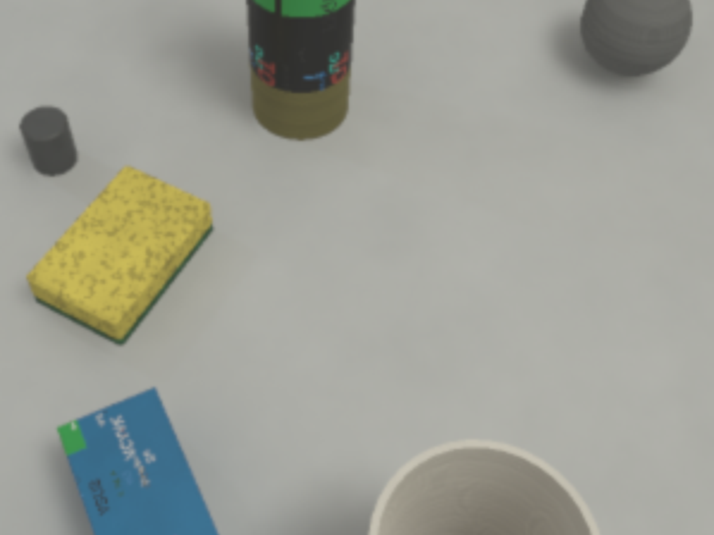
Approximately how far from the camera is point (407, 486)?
34.6 cm

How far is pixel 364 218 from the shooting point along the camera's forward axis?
530 millimetres

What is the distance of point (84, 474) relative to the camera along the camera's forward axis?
0.400 meters

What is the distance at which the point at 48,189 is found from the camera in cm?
52.9

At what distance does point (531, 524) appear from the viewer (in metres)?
0.367

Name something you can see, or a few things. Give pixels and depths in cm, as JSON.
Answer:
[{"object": "ball", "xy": [636, 22], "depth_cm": 55.5}, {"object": "sponge", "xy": [122, 254], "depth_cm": 47.8}]
